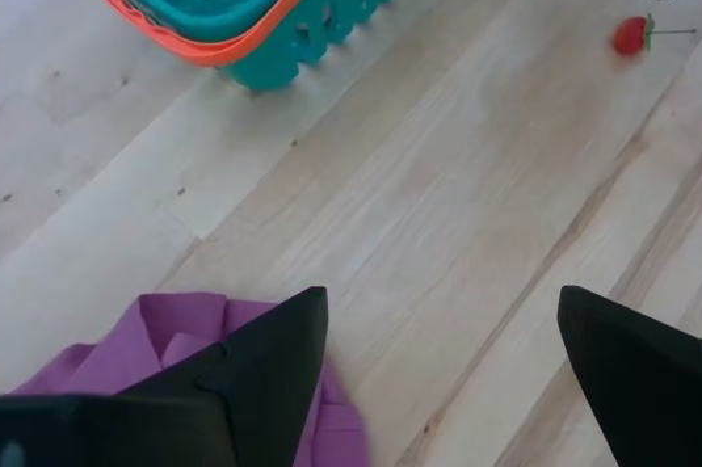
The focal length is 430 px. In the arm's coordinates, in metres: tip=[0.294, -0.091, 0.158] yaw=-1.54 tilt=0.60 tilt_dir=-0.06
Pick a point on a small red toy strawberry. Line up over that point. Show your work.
Small red toy strawberry: at (635, 32)
Spot straight below the gripper: (408, 330)
Offset right in the picture ~ 0.172 m
Offset up in the picture ~ 0.218 m
Picture right, in the arm's axes = (cos(yaw), sin(yaw)) = (cos(-1.54), sin(-1.54)) = (0.031, -1.000)
Picture up, in the arm's axes = (-sin(yaw), cos(yaw)) = (1.000, 0.031)
Move = offset right * picture right + offset up * picture up = 0.172 * (0.031, -1.000) + 0.218 * (1.000, 0.031) = (0.223, -0.165) m
New position = tip + move = (0.294, -0.091) + (0.223, -0.165) = (0.517, -0.256) m
Length of the move = sqrt(0.223**2 + (-0.165)**2) = 0.277 m
Lined up to begin with (within 0.02 m)? 0.277 >= 0.02, so no
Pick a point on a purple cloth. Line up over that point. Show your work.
Purple cloth: at (169, 324)
Spot straight below the gripper: (408, 330)
Offset right in the picture ~ -0.130 m
Offset up in the picture ~ 0.002 m
Picture right, in the arm's axes = (cos(yaw), sin(yaw)) = (cos(-1.54), sin(-1.54)) = (0.031, -1.000)
Picture up, in the arm's axes = (-sin(yaw), cos(yaw)) = (1.000, 0.031)
Move = offset right * picture right + offset up * picture up = -0.130 * (0.031, -1.000) + 0.002 * (1.000, 0.031) = (-0.002, 0.130) m
New position = tip + move = (0.294, -0.091) + (-0.002, 0.130) = (0.292, 0.039) m
Length of the move = sqrt((-0.002)**2 + 0.130**2) = 0.130 m
Lined up to begin with (within 0.02 m)? 0.130 >= 0.02, so no
